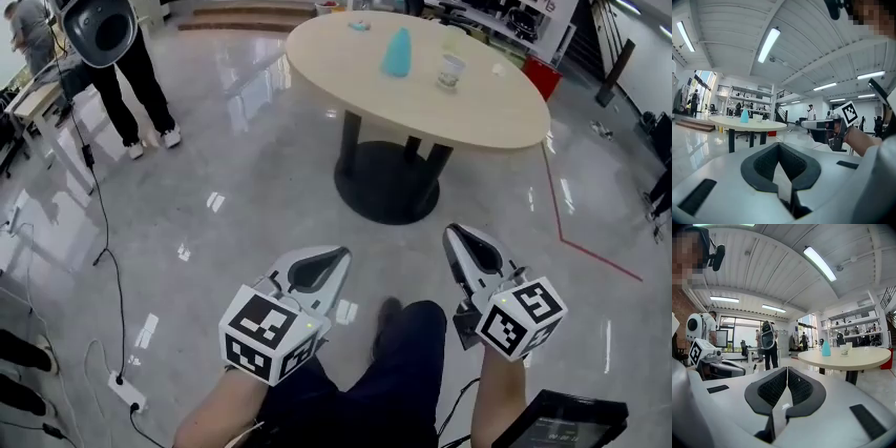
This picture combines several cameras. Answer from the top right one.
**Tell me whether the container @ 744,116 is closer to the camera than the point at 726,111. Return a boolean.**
true

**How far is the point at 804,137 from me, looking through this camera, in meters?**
about 2.962 m

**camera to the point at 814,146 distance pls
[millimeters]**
about 1941 mm

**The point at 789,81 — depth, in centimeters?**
about 365.8 cm

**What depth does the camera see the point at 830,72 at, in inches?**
about 92.3 in

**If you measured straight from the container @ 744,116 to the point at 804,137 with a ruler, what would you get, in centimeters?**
about 298.7 cm

